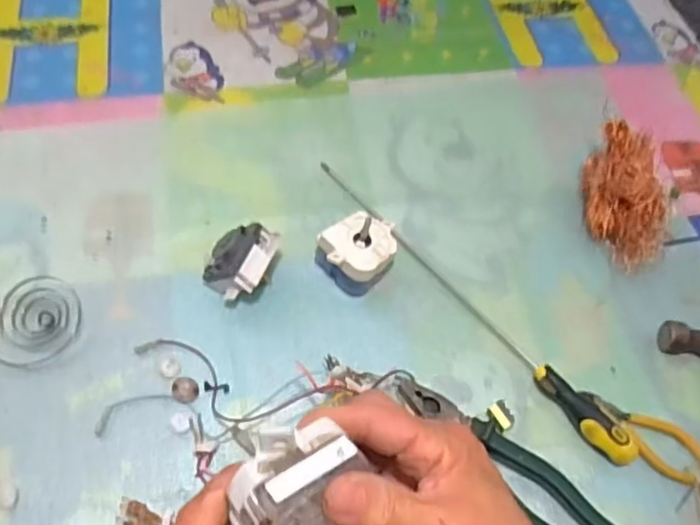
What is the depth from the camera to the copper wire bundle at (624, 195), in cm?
63.6
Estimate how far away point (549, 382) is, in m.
0.577
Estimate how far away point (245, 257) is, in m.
0.557
